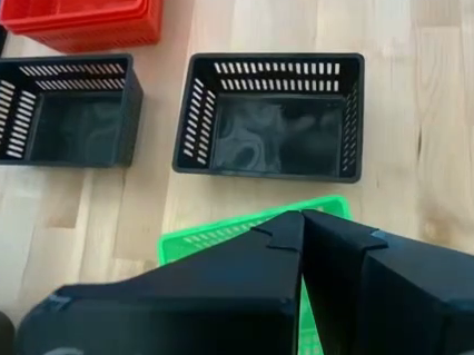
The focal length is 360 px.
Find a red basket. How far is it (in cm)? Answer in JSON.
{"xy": [65, 2], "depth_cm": 41.4}
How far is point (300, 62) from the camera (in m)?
0.310
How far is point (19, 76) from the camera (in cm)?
38.9
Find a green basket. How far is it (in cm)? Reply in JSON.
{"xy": [178, 244], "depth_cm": 26.4}
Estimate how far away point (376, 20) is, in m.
0.342
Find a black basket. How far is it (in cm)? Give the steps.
Pixel: (59, 115)
Edges: (56, 57), (56, 165)
Size in pixels = 165 − 57 = 108 px
Physical size ≈ 11.3 cm
Depth = focal length × physical size / size in pixels = 360 × 11.3 / 108 = 37.7 cm
